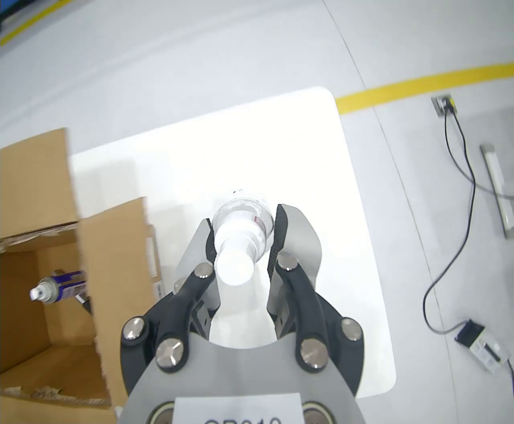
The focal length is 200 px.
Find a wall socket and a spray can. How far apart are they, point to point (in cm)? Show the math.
Wall socket: pixel (442, 104), depth ≈ 91.8 cm
Spray can: pixel (56, 289), depth ≈ 29.7 cm
Gap across the image ≈ 147.6 cm
Depth gap = 91.8 − 29.7 = 62.1 cm
Total distance = √(gap across the image² + depth gap²) = √(147.6² + 62.1²) = 160.1 cm
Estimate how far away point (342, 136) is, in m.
0.37
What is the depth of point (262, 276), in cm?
36.0
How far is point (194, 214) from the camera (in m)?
0.38
